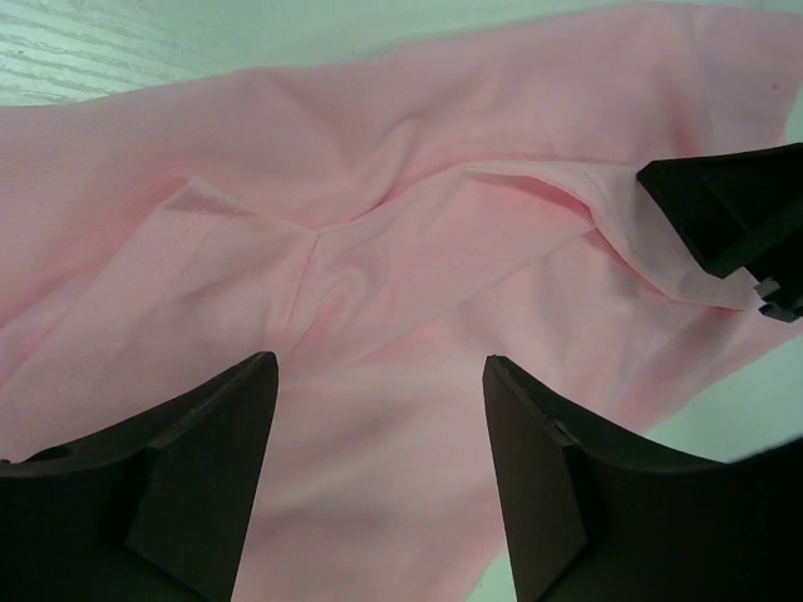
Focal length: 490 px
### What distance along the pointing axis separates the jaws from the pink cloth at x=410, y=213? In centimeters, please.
8.9cm

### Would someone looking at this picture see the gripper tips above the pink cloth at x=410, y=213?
no

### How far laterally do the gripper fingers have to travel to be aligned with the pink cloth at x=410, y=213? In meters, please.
right by 0.011m

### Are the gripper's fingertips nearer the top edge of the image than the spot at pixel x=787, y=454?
yes

